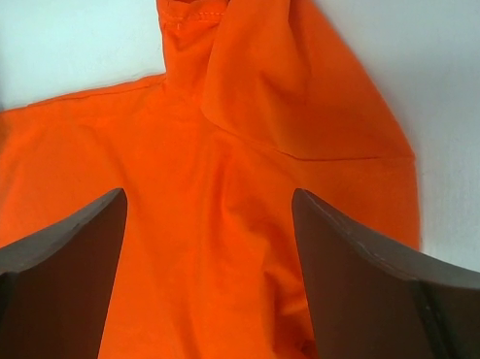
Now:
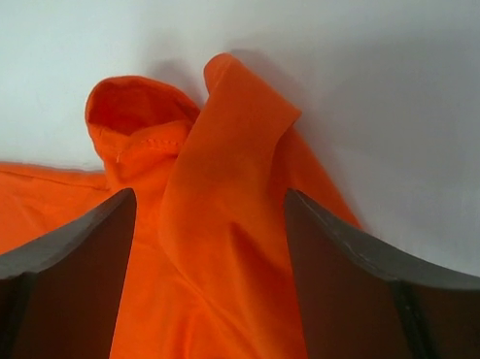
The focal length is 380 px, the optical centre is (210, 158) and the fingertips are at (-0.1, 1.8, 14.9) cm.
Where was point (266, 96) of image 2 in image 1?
out of view
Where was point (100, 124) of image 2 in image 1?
out of view
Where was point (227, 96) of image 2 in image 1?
out of view
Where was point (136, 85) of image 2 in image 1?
out of view
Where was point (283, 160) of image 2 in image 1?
[297, 18]
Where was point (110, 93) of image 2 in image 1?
out of view
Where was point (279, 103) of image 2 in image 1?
out of view
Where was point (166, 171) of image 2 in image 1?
[212, 36]
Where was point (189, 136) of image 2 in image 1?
[228, 8]
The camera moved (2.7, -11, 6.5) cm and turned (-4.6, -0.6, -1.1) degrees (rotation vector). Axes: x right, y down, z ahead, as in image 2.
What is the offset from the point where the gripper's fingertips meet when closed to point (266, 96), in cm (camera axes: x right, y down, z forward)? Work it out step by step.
Match in image 1: out of view, so can't triangulate
Depth by eye ≈ 15.9 cm
Right of the camera = (x − centre x) × depth ÷ focal length = (266 − 210) × 15.9 ÷ 380 = 2.3 cm
Down from the camera = (y − centre y) × depth ÷ focal length = (96 − 158) × 15.9 ÷ 380 = -2.6 cm
From the fingertips = (right, down, depth) − fingertips = (2.3, -2.6, 15.9) − (-0.1, 1.8, 14.9) = (2.4, -4.4, 1.0) cm
Between the fingers? no
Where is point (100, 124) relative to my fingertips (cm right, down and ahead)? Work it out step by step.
Match in image 1: out of view, so can't triangulate
Depth by eye ≈ 17.7 cm
Right of the camera = (x − centre x) × depth ÷ focal length = (100 − 210) × 17.7 ÷ 380 = -5.1 cm
Down from the camera = (y − centre y) × depth ÷ focal length = (124 − 158) × 17.7 ÷ 380 = -1.6 cm
From the fingertips = (right, down, depth) − fingertips = (-5.1, -1.6, 17.7) − (-0.1, 1.8, 14.9) = (-5.0, -3.4, 2.8) cm
Between the fingers? no
